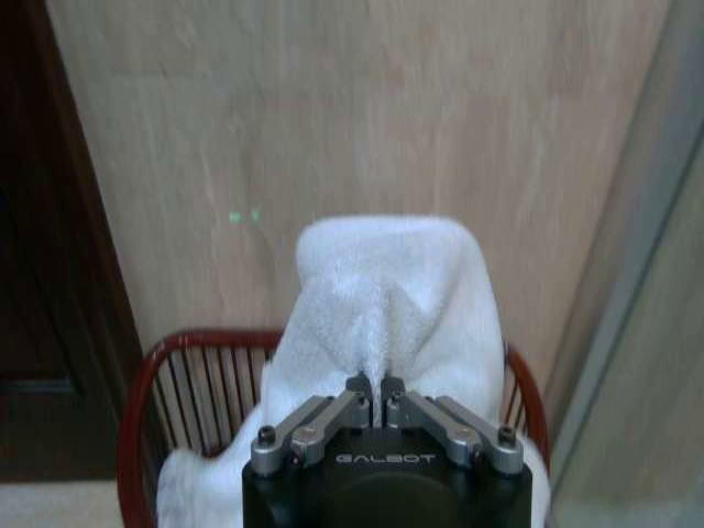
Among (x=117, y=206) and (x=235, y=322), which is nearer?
(x=117, y=206)

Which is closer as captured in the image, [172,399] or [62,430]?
[172,399]

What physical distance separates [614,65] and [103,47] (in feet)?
1.39

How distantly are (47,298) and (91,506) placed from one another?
30.6cm

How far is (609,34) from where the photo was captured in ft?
0.95

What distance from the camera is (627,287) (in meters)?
0.33

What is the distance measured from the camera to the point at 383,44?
290 millimetres

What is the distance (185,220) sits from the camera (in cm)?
35.0

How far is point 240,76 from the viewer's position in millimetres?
298

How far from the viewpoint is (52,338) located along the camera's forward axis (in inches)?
21.26

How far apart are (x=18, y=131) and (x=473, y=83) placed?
0.38m

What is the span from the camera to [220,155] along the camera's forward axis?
325mm

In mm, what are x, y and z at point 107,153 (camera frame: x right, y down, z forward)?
(-230, -80, 322)

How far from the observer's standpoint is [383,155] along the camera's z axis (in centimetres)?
32.8

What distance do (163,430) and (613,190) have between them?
548mm

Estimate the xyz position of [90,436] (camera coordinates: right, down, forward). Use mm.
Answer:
(-472, 221, 620)

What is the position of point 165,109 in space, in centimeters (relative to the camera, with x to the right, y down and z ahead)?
(-16.7, -10.4, 30.7)

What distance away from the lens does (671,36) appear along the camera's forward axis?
0.28 metres

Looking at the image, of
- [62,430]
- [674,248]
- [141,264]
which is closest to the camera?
[674,248]

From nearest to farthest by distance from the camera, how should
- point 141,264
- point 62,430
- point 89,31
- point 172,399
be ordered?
point 89,31, point 141,264, point 172,399, point 62,430

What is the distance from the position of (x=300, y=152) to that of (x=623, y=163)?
293 mm

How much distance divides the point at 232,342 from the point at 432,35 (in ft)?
1.01

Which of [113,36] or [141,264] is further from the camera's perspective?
[141,264]
